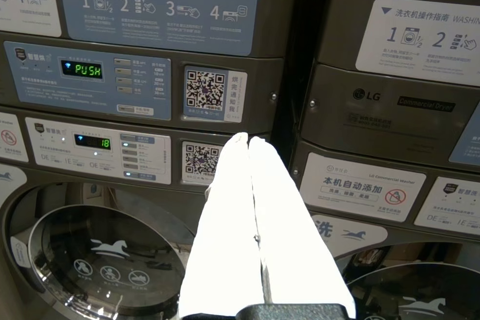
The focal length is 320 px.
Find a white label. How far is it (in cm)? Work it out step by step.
Position in the image: (366, 190)
Endpoints: (302, 177), (414, 198)
Size in the image = √((414 - 302)² + (198 - 177)²) = 114 px
Actual size ≈ 19.2 cm
Depth = focal length × actual size / size in the image = 320 × 19.2 / 114 = 53.9 cm
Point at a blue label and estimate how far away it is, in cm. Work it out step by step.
Position in the image: (191, 20)
Endpoints: (66, 22), (254, 22)
Size in the image = 254 - 66 = 188 px
Actual size ≈ 28.1 cm
Depth = focal length × actual size / size in the image = 320 × 28.1 / 188 = 47.8 cm
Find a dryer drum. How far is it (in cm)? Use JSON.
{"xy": [107, 265], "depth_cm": 80.2}
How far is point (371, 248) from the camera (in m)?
0.62
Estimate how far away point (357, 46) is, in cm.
44.6
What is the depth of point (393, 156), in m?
0.52
